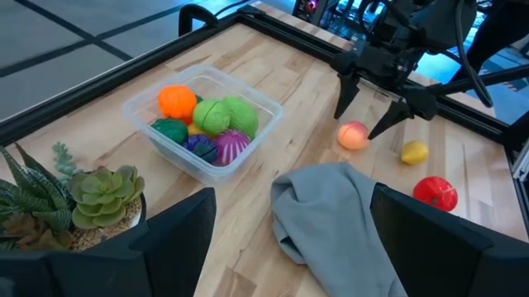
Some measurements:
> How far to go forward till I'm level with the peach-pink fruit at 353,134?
In the pointing direction, the distance still to close between the jaws and the peach-pink fruit at 353,134 is 35 cm.
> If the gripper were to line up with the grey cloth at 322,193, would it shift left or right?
To grasp the grey cloth at 322,193, the jaws have to slide right.
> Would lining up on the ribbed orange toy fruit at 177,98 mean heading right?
No
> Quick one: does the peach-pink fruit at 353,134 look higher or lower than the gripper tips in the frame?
The peach-pink fruit at 353,134 is higher in the frame.
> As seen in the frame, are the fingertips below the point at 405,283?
No.
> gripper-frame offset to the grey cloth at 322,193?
Measured from the fingertips in the gripper's frame, the grey cloth at 322,193 lies 6 cm to the right, 11 cm down and 20 cm forward.
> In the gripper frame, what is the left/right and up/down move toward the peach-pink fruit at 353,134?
Aligning the claw with the peach-pink fruit at 353,134 in the gripper's frame takes 14 cm to the right and 8 cm down.
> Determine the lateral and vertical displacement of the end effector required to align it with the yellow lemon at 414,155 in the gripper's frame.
Aligning the claw with the yellow lemon at 414,155 in the end effector's frame takes 25 cm to the right and 11 cm down.
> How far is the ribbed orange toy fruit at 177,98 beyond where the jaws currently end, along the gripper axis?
The fingertips would come level with the ribbed orange toy fruit at 177,98 after a forward move of 27 cm.
